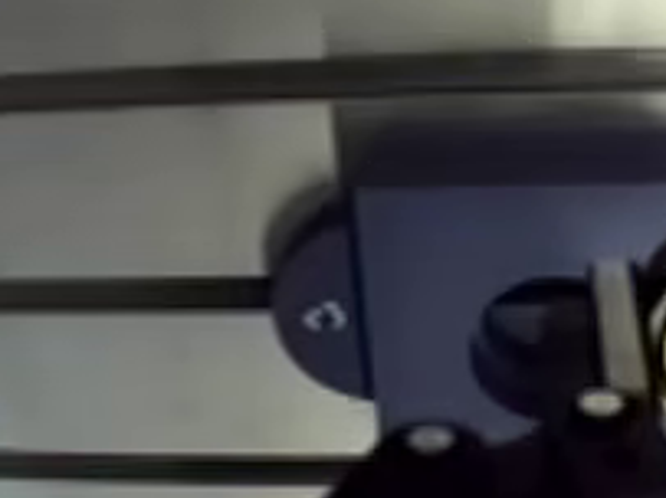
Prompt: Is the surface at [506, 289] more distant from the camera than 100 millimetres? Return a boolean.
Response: True

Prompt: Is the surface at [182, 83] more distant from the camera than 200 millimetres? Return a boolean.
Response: True

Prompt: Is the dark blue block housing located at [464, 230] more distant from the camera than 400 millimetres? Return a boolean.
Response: False

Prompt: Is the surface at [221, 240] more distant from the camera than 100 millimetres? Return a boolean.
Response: True

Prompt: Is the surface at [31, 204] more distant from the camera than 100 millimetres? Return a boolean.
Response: True

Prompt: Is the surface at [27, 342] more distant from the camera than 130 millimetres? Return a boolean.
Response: True

